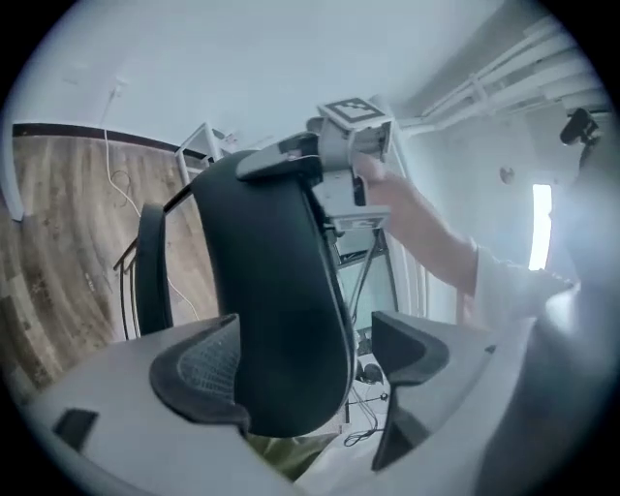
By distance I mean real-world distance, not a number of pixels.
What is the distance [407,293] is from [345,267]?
1.407m

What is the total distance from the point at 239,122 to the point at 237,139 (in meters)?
0.240

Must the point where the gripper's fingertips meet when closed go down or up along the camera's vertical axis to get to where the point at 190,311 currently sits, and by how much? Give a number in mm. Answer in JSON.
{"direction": "down", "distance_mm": 381}

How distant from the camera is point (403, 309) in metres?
2.691

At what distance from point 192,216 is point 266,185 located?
124.6 cm

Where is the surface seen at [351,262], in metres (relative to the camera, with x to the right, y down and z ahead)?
(0.758, 0.297, 2.514)

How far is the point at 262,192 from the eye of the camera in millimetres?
159

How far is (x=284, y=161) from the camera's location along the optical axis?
0.142 meters

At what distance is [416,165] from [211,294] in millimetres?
2769

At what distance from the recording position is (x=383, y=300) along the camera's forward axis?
279.1 centimetres

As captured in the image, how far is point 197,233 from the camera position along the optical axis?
39.93 inches

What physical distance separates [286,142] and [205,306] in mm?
1175

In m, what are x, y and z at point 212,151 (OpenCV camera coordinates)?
(-0.700, -0.687, 0.845)

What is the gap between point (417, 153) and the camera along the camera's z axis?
1541 mm

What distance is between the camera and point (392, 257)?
7.791 ft

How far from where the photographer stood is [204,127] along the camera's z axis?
2.615 feet

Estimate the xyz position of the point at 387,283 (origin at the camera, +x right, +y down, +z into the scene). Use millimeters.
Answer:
(1593, 764, 2658)

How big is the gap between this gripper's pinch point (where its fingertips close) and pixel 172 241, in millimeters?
1148

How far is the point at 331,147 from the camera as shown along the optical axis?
12.2cm

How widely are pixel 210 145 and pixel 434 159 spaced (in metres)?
2.696
